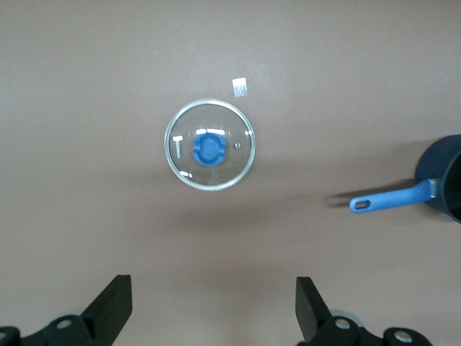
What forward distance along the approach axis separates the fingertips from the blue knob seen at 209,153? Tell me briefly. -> The blue knob seen at 209,153 is 0.337 metres ahead.
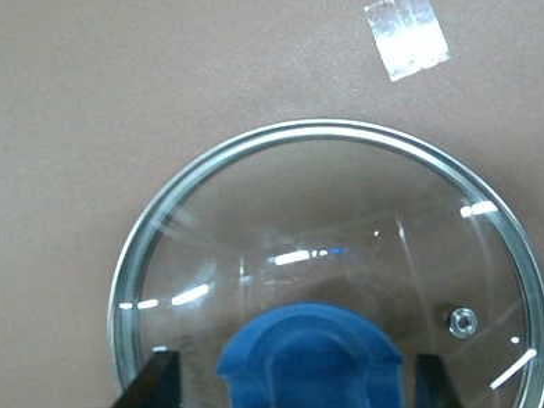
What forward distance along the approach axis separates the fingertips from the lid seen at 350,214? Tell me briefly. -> The lid seen at 350,214 is 0.049 metres ahead.
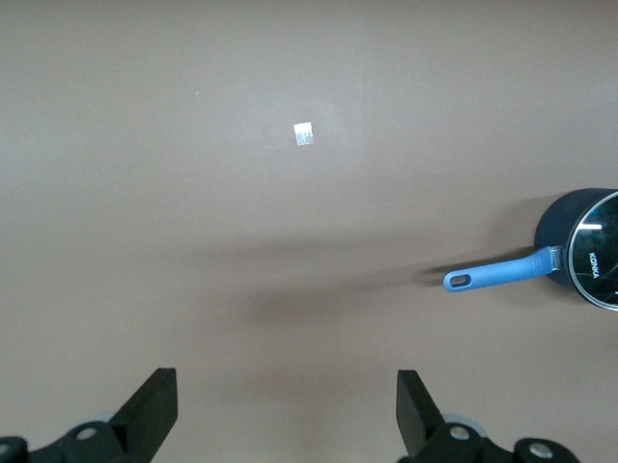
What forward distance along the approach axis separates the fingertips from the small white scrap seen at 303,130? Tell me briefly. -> The small white scrap seen at 303,130 is 0.395 metres ahead.
